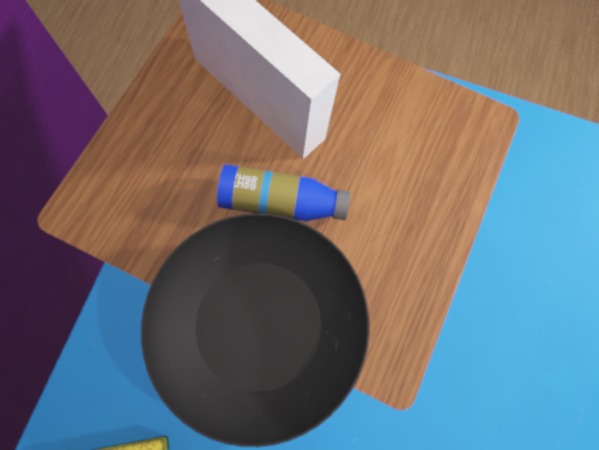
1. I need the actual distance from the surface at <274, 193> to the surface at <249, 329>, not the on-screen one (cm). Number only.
13
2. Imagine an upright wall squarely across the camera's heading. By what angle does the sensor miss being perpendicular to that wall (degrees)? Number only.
16
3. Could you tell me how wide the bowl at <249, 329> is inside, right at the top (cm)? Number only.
19
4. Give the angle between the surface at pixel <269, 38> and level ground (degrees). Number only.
0
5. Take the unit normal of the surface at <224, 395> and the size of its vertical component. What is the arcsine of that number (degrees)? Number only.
54
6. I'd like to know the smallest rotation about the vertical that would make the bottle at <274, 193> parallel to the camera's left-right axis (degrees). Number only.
9
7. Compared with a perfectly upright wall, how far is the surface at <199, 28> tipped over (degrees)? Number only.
0
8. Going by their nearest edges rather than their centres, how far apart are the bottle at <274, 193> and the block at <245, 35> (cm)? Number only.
3
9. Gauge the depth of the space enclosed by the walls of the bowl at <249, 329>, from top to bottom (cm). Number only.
5
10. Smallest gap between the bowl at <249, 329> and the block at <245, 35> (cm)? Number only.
9
